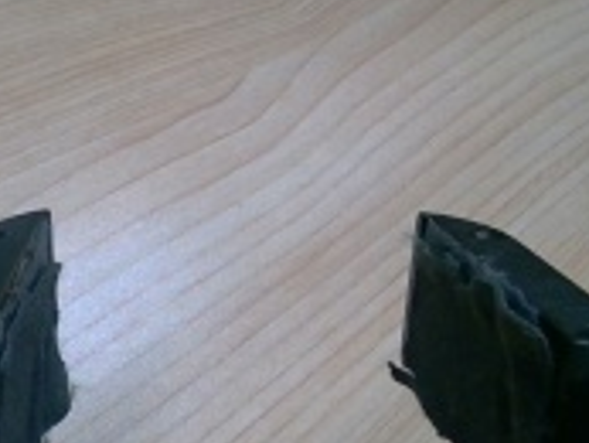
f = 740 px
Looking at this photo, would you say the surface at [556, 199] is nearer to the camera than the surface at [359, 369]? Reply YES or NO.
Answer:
NO.
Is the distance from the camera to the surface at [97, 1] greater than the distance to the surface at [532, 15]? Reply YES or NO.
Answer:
NO.
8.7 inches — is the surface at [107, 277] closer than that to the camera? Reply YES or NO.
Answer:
YES.
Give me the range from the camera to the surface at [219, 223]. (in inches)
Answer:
Around 7 inches.
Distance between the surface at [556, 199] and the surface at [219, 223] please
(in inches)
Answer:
It's about 4 inches.
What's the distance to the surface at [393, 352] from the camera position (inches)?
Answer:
Maybe 7 inches.
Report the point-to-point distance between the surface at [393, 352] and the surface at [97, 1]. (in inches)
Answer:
Estimated: 5 inches.
